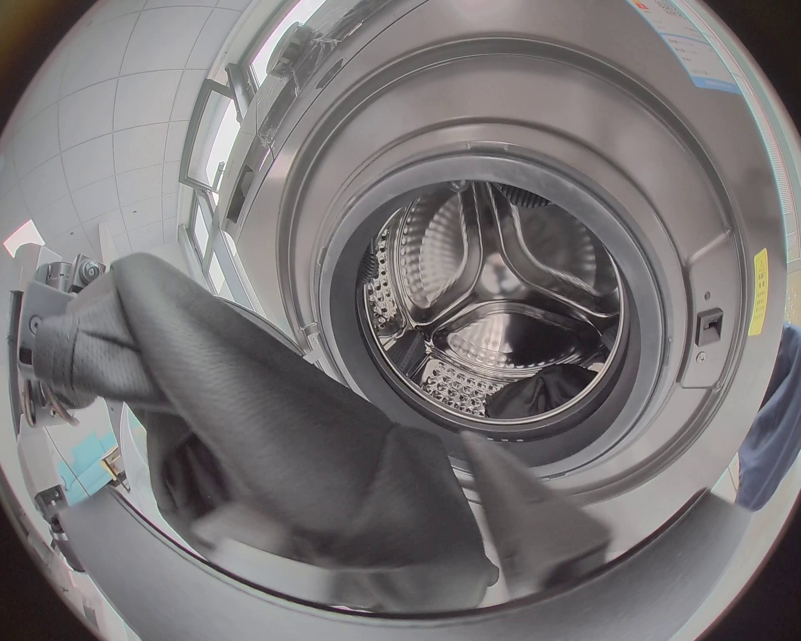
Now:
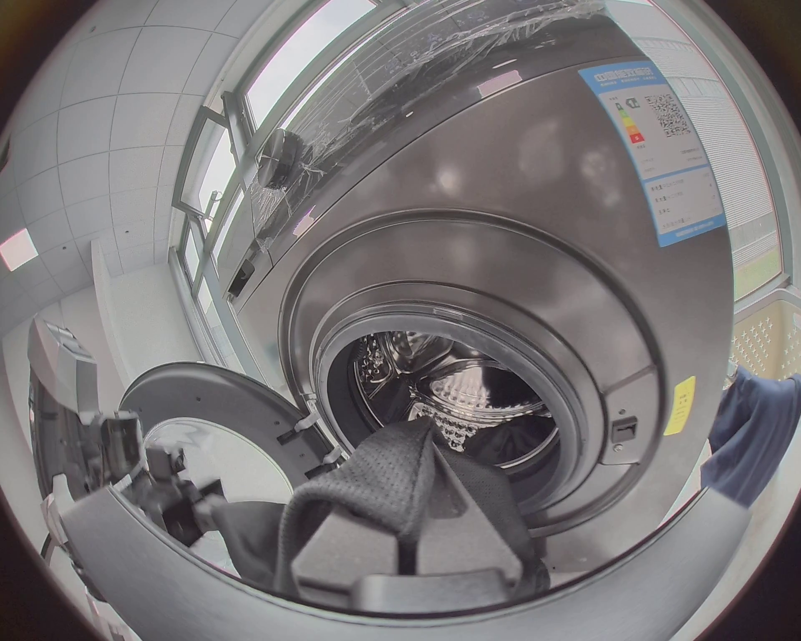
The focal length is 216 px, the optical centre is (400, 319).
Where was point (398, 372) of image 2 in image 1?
[413, 324]
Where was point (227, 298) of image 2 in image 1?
[226, 229]
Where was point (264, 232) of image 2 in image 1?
[267, 123]
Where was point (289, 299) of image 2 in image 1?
[290, 195]
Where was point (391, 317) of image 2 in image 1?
[416, 168]
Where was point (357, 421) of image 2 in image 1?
[365, 360]
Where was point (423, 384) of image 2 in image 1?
[439, 336]
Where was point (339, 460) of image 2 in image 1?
hidden
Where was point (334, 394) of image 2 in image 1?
[338, 319]
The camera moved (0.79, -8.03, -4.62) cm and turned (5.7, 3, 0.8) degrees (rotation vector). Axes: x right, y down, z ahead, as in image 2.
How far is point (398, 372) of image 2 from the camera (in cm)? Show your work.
In image 1: (413, 324)
Lens distortion: small
With the camera's turn undone = (413, 324) rotated by (-5.7, -3, -0.8) degrees = (402, 345)
Disparity in y = 345 - 372 = -27 px
Pixels from centre = 345 - 319 = 26 px
Depth = (focal length × move down - pixels from centre × move ahead) / disparity = (216 × (-8.03) - 26 × (-4.62)) / (-27) = (-1734.48 - (-120.12)) / (-27) = -1614.36 / (-27) = 59.8 cm
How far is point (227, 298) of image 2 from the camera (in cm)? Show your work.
In image 1: (226, 229)
Lens distortion: too large to triangulate
Depth by eye ≈ 31.8 cm
